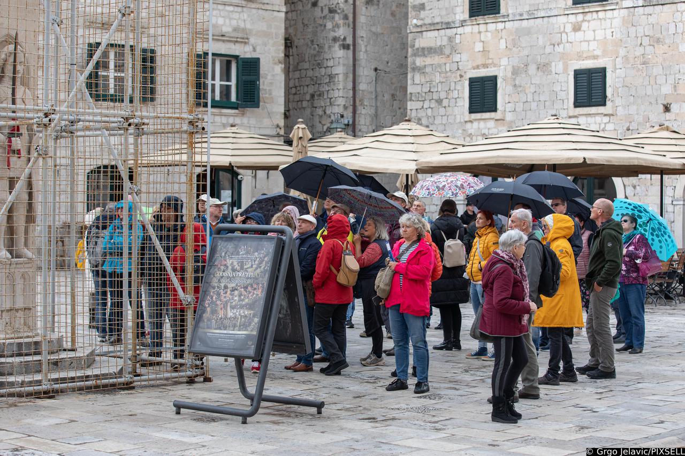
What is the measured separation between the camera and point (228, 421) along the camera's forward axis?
7609 mm

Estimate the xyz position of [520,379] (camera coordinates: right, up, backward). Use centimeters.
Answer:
(169, -143, -938)

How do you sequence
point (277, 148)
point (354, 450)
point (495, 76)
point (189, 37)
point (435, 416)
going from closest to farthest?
point (354, 450), point (435, 416), point (189, 37), point (277, 148), point (495, 76)

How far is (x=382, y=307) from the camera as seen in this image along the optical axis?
11445mm

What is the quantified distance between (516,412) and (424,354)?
1.38 meters

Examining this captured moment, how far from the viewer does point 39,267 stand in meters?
11.9

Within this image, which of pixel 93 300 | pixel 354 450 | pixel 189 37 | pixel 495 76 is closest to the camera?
pixel 354 450

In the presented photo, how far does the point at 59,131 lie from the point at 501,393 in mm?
4587

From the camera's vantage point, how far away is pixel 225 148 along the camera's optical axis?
17719mm

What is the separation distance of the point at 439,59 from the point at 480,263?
17239 mm

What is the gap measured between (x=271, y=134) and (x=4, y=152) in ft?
64.6

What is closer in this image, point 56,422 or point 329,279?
point 56,422

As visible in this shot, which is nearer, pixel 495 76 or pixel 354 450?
pixel 354 450

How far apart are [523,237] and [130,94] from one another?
378 centimetres

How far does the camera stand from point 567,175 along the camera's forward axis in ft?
59.2

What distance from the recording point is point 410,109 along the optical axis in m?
28.0

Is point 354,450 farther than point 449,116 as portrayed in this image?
No

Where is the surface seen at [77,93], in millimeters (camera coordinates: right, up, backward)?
(-2400, 1221, -8984)

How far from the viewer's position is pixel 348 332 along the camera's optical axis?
1346 centimetres

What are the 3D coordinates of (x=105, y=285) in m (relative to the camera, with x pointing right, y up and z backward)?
(-2.84, -0.69, -11.89)

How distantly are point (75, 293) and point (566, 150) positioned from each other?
26.5 feet

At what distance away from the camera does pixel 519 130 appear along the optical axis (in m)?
15.9

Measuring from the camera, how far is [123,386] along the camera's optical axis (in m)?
8.92
